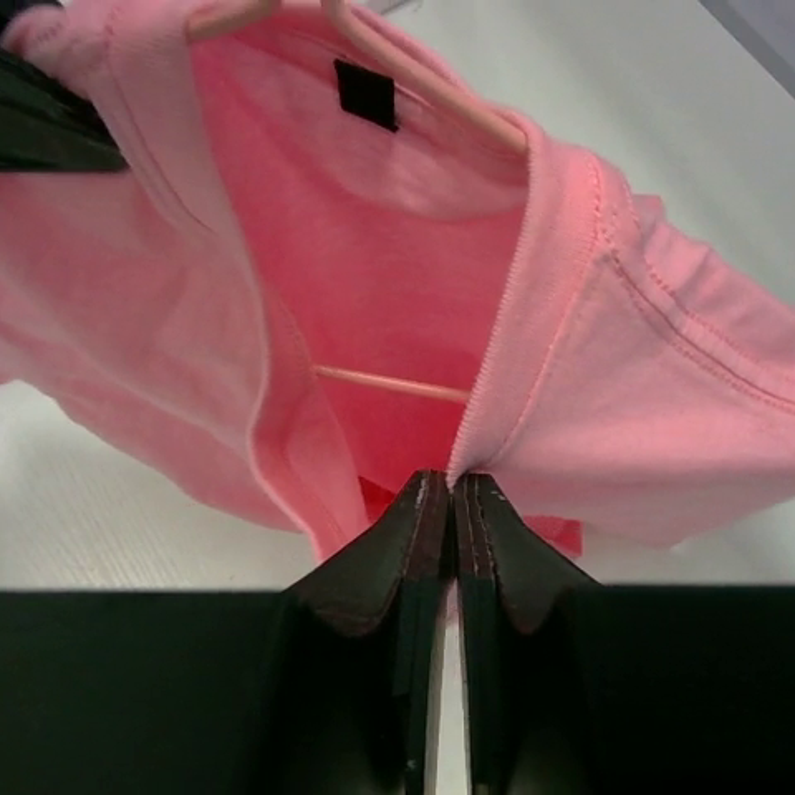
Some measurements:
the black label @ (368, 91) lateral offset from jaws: 1.8cm left
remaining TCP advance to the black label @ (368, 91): 5.3cm
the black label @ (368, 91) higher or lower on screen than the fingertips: higher
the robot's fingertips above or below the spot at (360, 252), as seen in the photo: below
